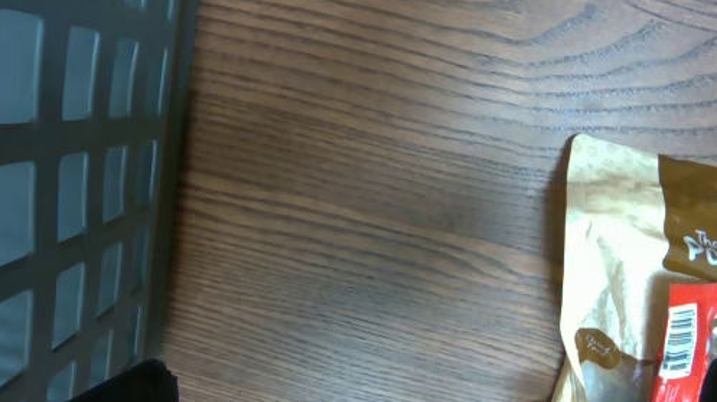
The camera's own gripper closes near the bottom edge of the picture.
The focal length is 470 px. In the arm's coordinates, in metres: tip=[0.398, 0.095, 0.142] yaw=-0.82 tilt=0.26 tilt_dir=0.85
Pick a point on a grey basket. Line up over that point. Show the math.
Grey basket: pixel (77, 25)
Where the gripper would land: (433, 230)
Offset right in the picture ≈ -0.099 m
Offset up in the picture ≈ 0.080 m
Picture right, in the arm's axes = (cos(yaw), sin(yaw)) = (cos(-0.82), sin(-0.82)) = (0.682, -0.731)
Picture up, in the arm's axes = (-sin(yaw), cos(yaw)) = (0.731, 0.682)
Move = offset right * picture right + offset up * picture up = -0.099 * (0.682, -0.731) + 0.080 * (0.731, 0.682) = (-0.009, 0.127) m
Target = tip + move = (0.398, 0.095) + (-0.009, 0.127) = (0.389, 0.222) m
Distance to move = sqrt((-0.009)^2 + 0.127^2) = 0.127 m
Lined up to begin with (within 0.02 m)? 0.127 >= 0.02, so no
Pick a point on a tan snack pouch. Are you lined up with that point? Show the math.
Tan snack pouch: pixel (677, 221)
Where the gripper would land: (433, 230)
Offset right in the picture ≈ 0.113 m
Offset up in the picture ≈ 0.011 m
Picture right, in the arm's axes = (cos(yaw), sin(yaw)) = (cos(-0.82), sin(-0.82)) = (0.682, -0.731)
Picture up, in the arm's axes = (-sin(yaw), cos(yaw)) = (0.731, 0.682)
Move = offset right * picture right + offset up * picture up = 0.113 * (0.682, -0.731) + 0.011 * (0.731, 0.682) = (0.085, -0.075) m
Target = tip + move = (0.398, 0.095) + (0.085, -0.075) = (0.483, 0.020) m
Distance to move = sqrt(0.085^2 + (-0.075)^2) = 0.113 m
Lined up (within 0.02 m)? 0.113 >= 0.02, so no
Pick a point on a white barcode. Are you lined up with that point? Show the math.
White barcode: pixel (683, 314)
Where the gripper would land: (433, 230)
Offset right in the picture ≈ 0.108 m
Offset up in the picture ≈ -0.025 m
Picture right, in the arm's axes = (cos(yaw), sin(yaw)) = (cos(-0.82), sin(-0.82)) = (0.682, -0.731)
Picture up, in the arm's axes = (-sin(yaw), cos(yaw)) = (0.731, 0.682)
Move = offset right * picture right + offset up * picture up = 0.108 * (0.682, -0.731) + (-0.025) * (0.731, 0.682) = (0.055, -0.096) m
Target = tip + move = (0.398, 0.095) + (0.055, -0.096) = (0.453, -0.001) m
Distance to move = sqrt(0.055^2 + (-0.096)^2) = 0.111 m
Lined up (within 0.02 m)? 0.111 >= 0.02, so no
